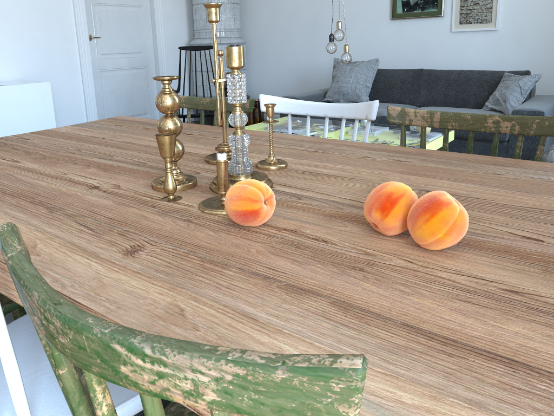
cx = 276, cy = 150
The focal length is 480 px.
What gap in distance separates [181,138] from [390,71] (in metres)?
3.68

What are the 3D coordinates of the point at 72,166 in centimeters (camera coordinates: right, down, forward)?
(-55, 4, 129)

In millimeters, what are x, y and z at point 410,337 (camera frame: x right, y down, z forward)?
(141, 197, 504)

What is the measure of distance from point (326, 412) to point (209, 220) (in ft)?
1.87

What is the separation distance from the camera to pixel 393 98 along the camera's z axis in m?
4.83

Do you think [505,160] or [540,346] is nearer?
[540,346]

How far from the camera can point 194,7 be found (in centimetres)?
600

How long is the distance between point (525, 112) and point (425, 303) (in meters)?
3.38

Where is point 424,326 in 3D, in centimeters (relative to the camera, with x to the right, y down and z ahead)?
(16, 19, 52)

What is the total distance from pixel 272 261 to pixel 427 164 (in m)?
0.64

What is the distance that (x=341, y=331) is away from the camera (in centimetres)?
52

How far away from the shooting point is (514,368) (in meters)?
0.45

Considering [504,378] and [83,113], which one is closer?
[504,378]

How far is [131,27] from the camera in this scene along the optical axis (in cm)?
562

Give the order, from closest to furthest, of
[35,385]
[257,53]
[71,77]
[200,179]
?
[35,385], [200,179], [71,77], [257,53]

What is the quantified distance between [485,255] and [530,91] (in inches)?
160

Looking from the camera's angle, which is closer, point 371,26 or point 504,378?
point 504,378

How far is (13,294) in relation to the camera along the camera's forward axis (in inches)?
27.9

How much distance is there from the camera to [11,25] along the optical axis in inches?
177

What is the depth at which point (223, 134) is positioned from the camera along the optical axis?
1.29m

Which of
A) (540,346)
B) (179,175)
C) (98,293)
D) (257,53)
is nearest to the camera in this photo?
(540,346)

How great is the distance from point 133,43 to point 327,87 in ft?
7.78

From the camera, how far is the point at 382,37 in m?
5.24
